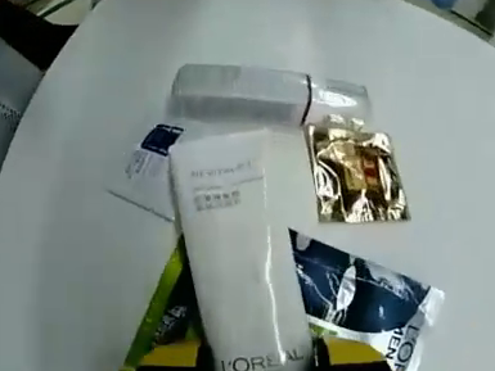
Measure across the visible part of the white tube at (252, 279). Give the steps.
Actual size: about 4.5 cm
Opposite edges: (197, 291), (294, 271)
Size in pixels = sqrt((294 - 197)^2 + (291 - 271)^2) = 99 px
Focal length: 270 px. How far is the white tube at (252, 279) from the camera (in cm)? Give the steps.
Distance from the camera = focal length * actual size / size in pixels = 270 * 4.5 / 99 = 12.3 cm
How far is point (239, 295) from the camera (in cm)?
11.1
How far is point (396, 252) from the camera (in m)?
0.150
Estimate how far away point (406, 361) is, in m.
0.129
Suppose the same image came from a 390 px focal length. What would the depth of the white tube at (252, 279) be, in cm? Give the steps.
Distance from the camera = focal length * actual size / size in pixels = 390 * 4.5 / 99 = 17.7 cm
